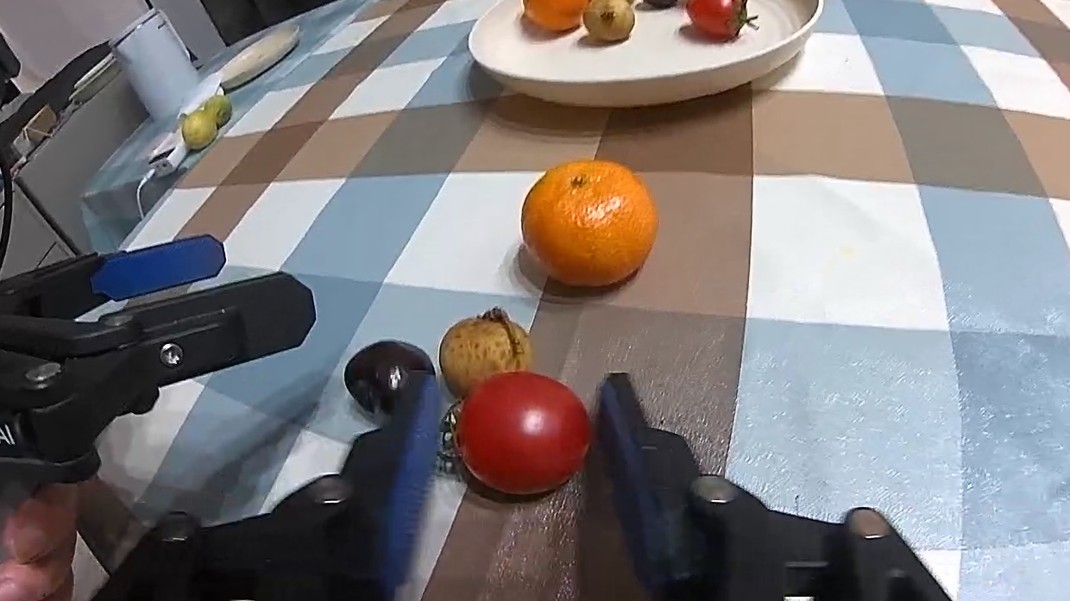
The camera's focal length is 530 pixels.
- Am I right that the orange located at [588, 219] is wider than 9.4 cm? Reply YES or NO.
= NO
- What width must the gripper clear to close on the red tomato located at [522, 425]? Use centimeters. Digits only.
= 3.2
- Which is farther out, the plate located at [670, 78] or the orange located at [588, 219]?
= plate
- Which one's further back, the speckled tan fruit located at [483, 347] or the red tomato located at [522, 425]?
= speckled tan fruit
